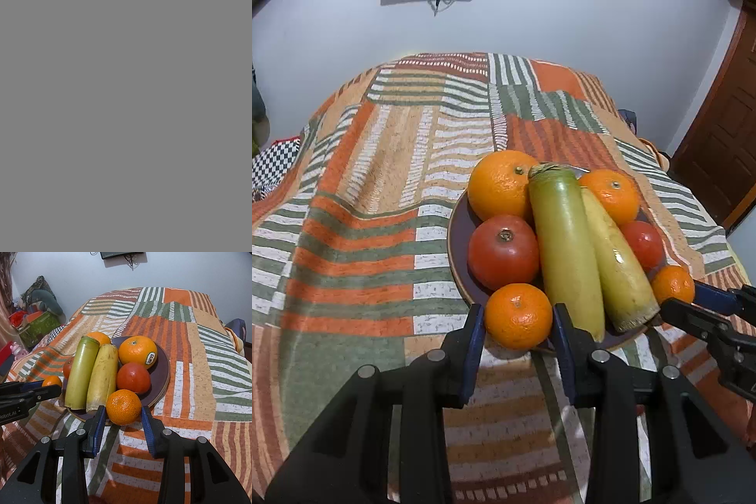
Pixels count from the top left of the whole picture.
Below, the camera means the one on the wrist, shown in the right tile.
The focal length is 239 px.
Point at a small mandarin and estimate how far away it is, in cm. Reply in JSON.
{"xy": [519, 316], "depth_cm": 10.5}
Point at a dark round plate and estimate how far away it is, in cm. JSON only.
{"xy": [454, 233], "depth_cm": 17.5}
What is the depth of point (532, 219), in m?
0.17
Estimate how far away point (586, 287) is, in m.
0.13
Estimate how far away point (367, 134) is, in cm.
21.4
